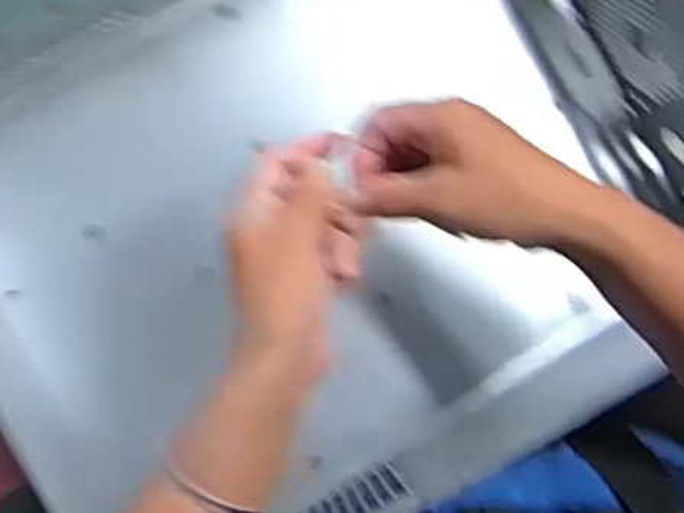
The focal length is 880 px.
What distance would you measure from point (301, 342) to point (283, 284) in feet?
0.094

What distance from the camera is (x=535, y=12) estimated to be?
58.5 cm

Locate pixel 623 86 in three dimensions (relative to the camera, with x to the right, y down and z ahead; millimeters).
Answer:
(183, -112, 585)

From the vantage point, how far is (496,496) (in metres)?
0.450

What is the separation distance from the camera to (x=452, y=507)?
17.47 inches

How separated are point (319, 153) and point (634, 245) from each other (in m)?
0.155

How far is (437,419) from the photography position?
1.845 ft

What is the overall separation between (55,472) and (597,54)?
0.419 m

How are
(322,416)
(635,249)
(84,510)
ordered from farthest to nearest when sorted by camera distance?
(322,416)
(84,510)
(635,249)

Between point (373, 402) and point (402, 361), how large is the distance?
1.27 inches

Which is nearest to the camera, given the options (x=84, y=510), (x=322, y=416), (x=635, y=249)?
(x=635, y=249)

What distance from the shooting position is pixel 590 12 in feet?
1.877

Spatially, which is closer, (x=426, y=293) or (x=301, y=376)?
(x=301, y=376)

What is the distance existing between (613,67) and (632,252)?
223 mm

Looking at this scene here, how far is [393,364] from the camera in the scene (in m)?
0.571

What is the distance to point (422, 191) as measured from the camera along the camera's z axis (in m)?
0.415

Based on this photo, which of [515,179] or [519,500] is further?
[519,500]

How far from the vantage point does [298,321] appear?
1.364 feet

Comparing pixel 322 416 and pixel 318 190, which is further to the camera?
pixel 322 416

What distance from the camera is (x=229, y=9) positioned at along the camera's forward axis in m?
0.555

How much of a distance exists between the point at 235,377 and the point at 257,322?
0.027 metres

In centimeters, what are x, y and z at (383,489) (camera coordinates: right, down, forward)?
(2.3, 12.9, 49.7)

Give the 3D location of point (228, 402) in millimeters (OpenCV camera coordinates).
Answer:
(-54, 68, 410)
